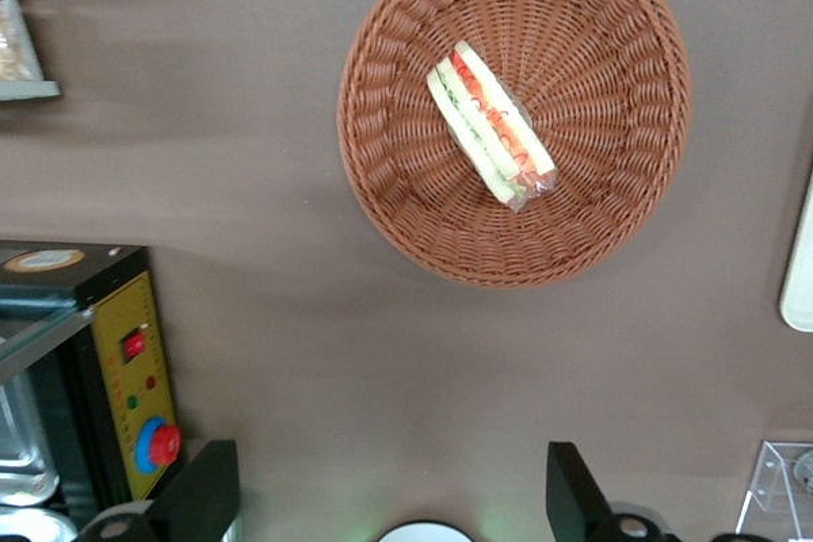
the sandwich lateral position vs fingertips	Right by 0.054 metres
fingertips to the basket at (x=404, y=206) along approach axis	0.352 metres
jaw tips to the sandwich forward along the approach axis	0.266 metres
